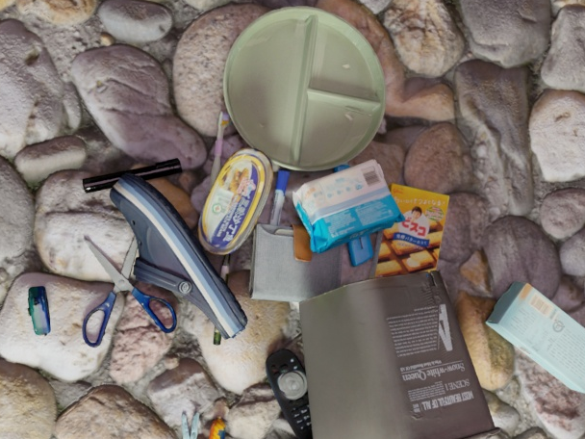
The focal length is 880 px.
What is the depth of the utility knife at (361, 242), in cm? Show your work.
Opposite edges: (342, 164), (362, 264)
Actual size across the view ≈ 14.3 cm
Size in pixels = sqrt((362 - 342)^2 + (264 - 164)^2) = 102 px
Distance = focal length * actual size / size in pixels = 880 * 14.3 / 102 = 123.4 cm
